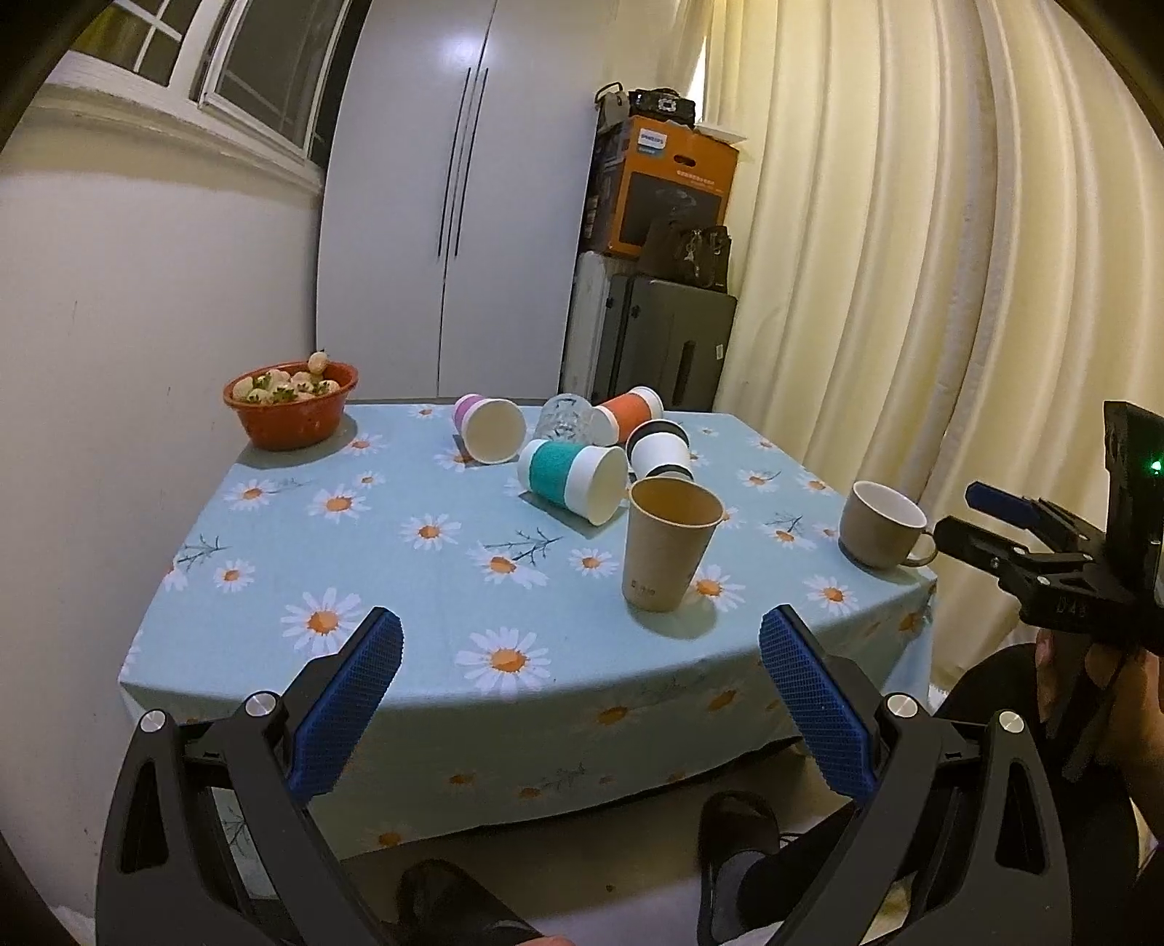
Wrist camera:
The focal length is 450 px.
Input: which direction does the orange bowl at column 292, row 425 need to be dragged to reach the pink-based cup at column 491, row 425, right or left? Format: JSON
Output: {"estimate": "right"}
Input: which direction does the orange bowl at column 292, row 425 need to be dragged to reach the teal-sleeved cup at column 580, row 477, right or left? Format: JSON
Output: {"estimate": "right"}
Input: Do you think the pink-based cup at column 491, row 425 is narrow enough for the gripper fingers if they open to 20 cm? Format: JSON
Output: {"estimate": true}
